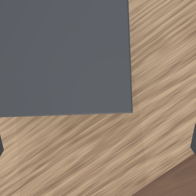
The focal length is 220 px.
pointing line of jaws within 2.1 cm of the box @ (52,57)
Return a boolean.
false

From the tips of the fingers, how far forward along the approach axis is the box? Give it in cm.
2.8 cm

